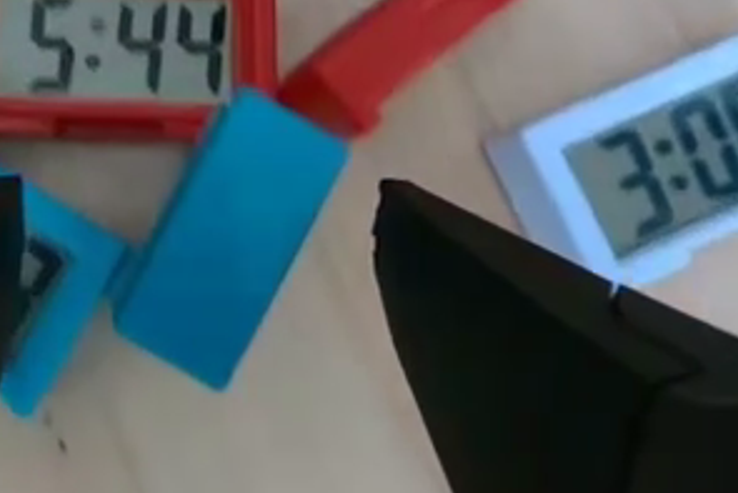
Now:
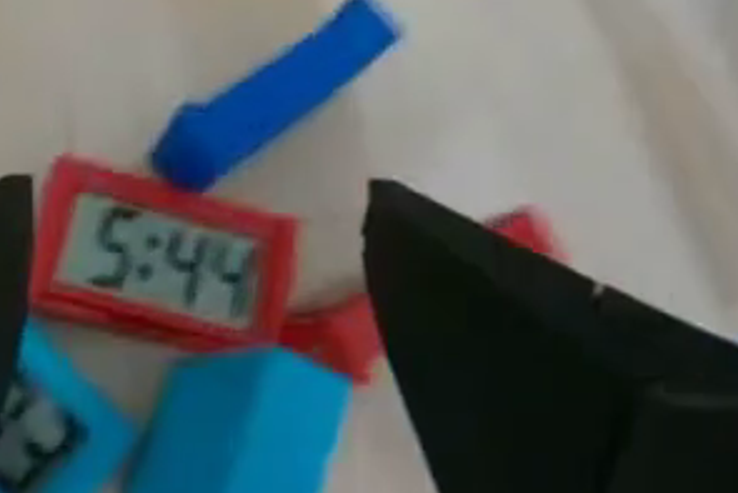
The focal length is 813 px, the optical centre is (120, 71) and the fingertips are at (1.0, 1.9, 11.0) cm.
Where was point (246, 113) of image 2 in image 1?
out of view
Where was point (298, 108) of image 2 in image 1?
out of view
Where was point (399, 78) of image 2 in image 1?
out of view
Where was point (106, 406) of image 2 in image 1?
[85, 224]
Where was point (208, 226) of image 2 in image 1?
out of view
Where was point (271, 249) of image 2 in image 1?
[243, 3]
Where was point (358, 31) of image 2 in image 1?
out of view
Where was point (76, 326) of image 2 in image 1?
[30, 142]
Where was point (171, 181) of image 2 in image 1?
out of view
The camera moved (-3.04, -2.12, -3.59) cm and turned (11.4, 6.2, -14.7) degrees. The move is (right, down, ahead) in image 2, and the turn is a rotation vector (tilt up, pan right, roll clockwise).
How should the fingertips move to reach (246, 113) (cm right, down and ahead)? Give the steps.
In image 1: out of view, so can't triangulate
Depth ≈ 18.6 cm
Right of the camera = (x - centre x) * depth / focal length = (246 - 120) * 18.6 / 813 = 2.9 cm
Down from the camera = (y - centre y) * depth / focal length = (113 - 71) * 18.6 / 813 = 1.0 cm
From the fingertips = (right, down, depth) - fingertips = (2.9, 1.0, 18.6) - (1.0, 1.9, 11.0) = (1.9, -0.9, 7.6) cm
Would the fingertips close on that exact spot? no
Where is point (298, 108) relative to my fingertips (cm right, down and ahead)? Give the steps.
In image 1: out of view, so can't triangulate
Depth ≈ 19.2 cm
Right of the camera = (x - centre x) * depth / focal length = (298 - 120) * 19.2 / 813 = 4.2 cm
Down from the camera = (y - centre y) * depth / focal length = (108 - 71) * 19.2 / 813 = 0.9 cm
From the fingertips = (right, down, depth) - fingertips = (4.2, 0.9, 19.2) - (1.0, 1.9, 11.0) = (3.2, -1.0, 8.2) cm
Would the fingertips close on that exact spot? no
